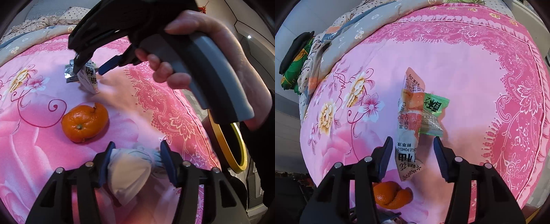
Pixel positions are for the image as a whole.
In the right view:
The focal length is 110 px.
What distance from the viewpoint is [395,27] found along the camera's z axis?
28.7cm

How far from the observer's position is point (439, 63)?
0.181m

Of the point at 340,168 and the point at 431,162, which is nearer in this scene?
the point at 340,168

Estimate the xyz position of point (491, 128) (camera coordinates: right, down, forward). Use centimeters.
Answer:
(11.0, 2.2, 11.7)

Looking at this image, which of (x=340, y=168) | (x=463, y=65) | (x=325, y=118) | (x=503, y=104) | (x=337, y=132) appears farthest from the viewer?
(x=325, y=118)

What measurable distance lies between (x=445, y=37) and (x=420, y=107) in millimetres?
204

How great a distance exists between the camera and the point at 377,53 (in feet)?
0.835

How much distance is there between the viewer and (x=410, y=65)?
0.203 metres

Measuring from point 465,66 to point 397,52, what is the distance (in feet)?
0.539

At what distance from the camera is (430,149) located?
14.3 centimetres

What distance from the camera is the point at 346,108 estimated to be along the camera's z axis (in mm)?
229

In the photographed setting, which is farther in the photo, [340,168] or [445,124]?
[445,124]

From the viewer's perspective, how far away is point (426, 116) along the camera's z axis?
13.0cm

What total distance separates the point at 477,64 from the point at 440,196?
0.223 m

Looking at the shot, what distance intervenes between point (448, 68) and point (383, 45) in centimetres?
21.3

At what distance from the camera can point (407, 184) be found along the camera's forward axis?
13.4cm

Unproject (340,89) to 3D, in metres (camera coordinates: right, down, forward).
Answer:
(-0.225, -0.071, 0.267)
